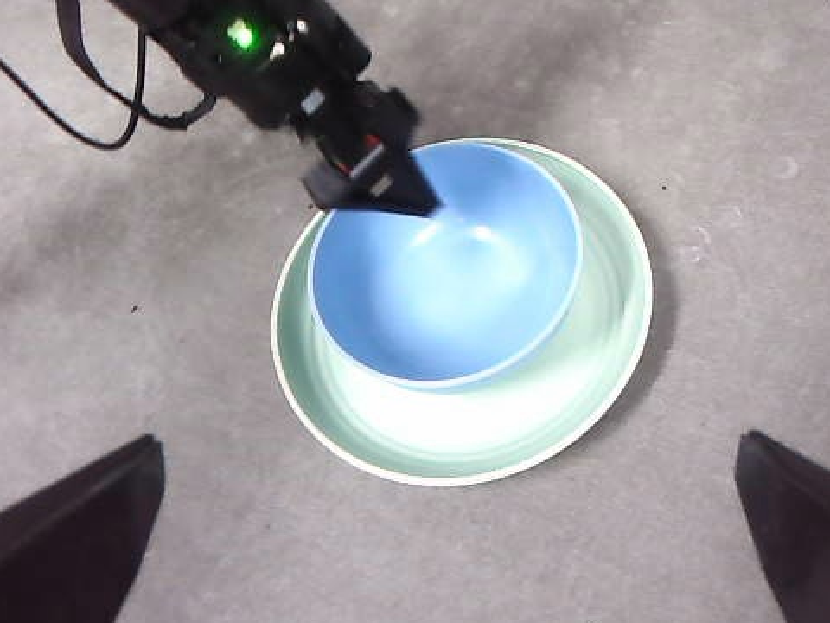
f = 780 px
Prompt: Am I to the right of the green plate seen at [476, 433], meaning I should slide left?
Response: No

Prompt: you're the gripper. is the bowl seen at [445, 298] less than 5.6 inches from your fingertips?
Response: No

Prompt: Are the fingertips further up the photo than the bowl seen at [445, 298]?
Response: No

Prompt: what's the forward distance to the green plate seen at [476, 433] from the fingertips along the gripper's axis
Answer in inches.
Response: 9 inches

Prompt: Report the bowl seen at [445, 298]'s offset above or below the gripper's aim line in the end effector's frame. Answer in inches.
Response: Down: 4 inches

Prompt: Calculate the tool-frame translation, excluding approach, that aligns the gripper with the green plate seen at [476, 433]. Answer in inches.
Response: Right: 1 inch, down: 6 inches

